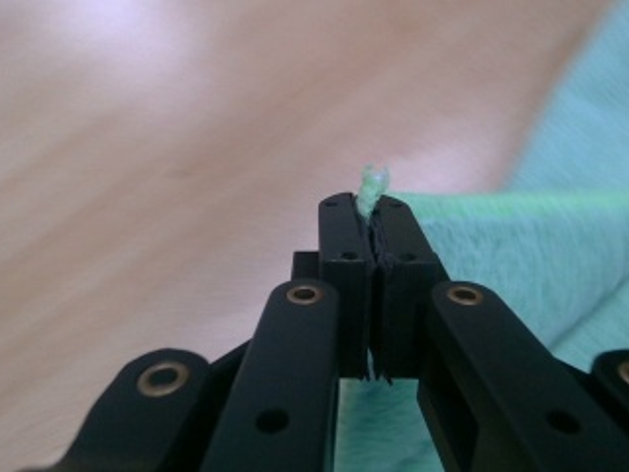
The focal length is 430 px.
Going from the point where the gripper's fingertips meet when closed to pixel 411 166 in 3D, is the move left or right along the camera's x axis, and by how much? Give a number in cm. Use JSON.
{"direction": "right", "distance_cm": 2.5}

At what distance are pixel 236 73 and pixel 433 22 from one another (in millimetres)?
99

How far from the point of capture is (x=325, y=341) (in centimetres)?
6.6

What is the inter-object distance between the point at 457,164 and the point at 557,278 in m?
0.059

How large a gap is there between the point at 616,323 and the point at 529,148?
7.6 centimetres

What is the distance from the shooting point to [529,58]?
7.72 inches

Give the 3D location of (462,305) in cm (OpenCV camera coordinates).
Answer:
(2.6, 1.2, 7.4)

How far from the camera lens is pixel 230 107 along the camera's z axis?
7.43 inches

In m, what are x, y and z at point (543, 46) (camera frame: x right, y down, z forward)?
(0.110, -0.091, 0.199)

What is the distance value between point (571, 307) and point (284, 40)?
168 mm

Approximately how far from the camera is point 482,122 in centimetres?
18.1

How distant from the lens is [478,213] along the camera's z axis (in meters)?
0.157

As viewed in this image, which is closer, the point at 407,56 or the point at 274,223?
the point at 274,223

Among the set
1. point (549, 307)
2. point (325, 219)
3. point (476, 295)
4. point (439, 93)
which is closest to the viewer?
point (476, 295)

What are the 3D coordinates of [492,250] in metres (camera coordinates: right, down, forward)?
(0.064, 0.005, 0.151)

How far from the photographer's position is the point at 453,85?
0.190 m

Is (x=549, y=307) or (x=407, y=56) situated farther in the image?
(x=407, y=56)

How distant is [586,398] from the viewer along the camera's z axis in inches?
2.09

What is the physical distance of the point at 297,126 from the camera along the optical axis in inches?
7.21

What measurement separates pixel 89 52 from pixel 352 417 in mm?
200

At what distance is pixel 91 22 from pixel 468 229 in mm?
204

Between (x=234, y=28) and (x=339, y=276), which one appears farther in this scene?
(x=234, y=28)

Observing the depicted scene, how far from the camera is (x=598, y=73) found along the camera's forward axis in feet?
0.620

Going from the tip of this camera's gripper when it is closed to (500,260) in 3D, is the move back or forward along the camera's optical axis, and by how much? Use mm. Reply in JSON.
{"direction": "forward", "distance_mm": 39}

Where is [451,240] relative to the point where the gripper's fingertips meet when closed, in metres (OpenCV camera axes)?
(0.035, 0.000, 0.043)

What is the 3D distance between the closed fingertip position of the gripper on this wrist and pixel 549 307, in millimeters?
76

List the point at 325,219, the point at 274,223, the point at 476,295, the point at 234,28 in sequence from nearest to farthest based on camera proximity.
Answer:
1. the point at 476,295
2. the point at 325,219
3. the point at 274,223
4. the point at 234,28
